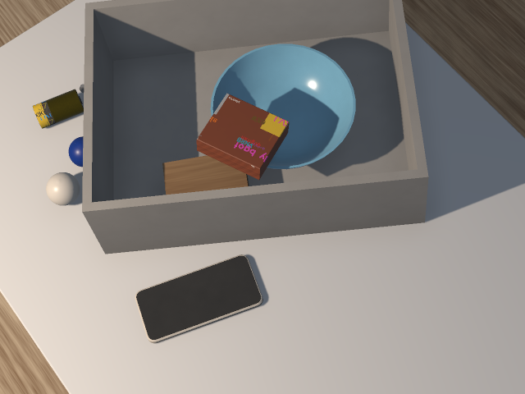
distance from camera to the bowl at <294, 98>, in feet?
The range from the camera to the bowl at <294, 98> is 4.7 feet.
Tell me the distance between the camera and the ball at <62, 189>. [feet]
The distance from the camera to the ball at <62, 189> is 4.5 feet.
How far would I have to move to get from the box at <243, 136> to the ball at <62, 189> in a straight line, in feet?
In the real scene, the box at <243, 136> and the ball at <62, 189> are separated by 0.8 feet, point to point.
